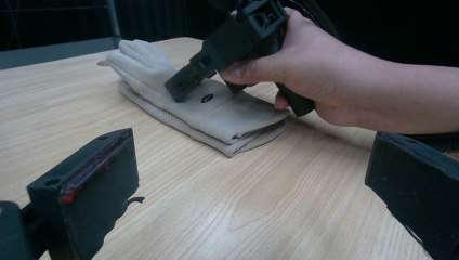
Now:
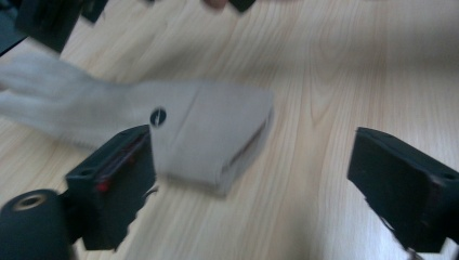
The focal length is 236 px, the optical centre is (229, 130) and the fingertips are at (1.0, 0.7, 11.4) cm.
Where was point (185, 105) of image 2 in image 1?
[225, 98]
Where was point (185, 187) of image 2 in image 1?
[204, 145]
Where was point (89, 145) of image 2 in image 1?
[153, 102]
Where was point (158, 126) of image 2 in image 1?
[205, 101]
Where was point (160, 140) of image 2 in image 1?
[202, 108]
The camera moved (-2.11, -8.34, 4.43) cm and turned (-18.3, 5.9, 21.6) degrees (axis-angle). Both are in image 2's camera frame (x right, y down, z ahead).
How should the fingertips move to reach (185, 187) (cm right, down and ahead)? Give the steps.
Match in image 1: (204, 145)
Lens distortion: small
Without the rotation = (204, 145) rotated by (18.3, -5.9, -21.6) degrees = (172, 83)
Parallax in y = 83 - 187 = -104 px
Pixels from centre = 83 - 130 = -47 px
Depth = (focal length * move down - pixels from centre * move ahead) / parallax = (236 * (-8.34) - (-47) * 4.43) / (-104) = (-1968.24 - (-208.21)) / (-104) = -1760.03 / (-104) = 16.9 cm
Right of the camera = (x - centre x) * depth / focal length = (185 - 229) * 16.9 / 236 = -3.2 cm
Down from the camera = (y - centre y) * depth / focal length = (187 - 130) * 16.9 / 236 = 4.1 cm
Offset = (right, down, depth) - fingertips = (-3.2, 4.1, 16.9) - (1.0, 0.7, 11.4) = (-4.2, 3.4, 5.5) cm
Between the fingers? no
